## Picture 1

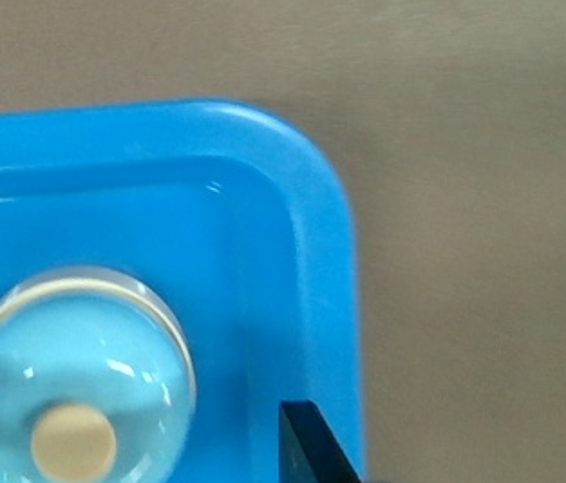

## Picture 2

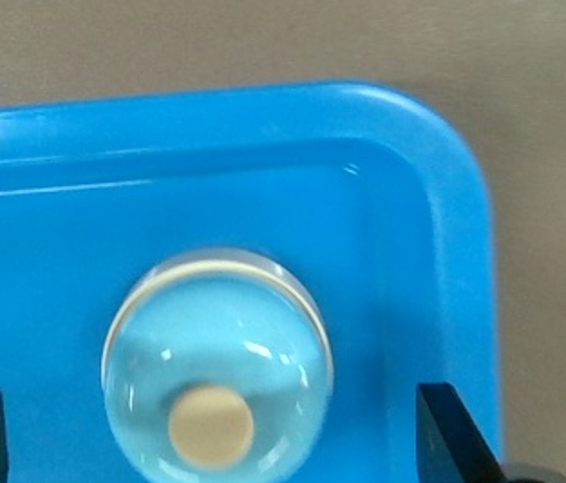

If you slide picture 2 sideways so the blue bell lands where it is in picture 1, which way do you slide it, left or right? Left.
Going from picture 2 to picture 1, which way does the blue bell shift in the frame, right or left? Left.
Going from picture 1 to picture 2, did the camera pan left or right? Left.
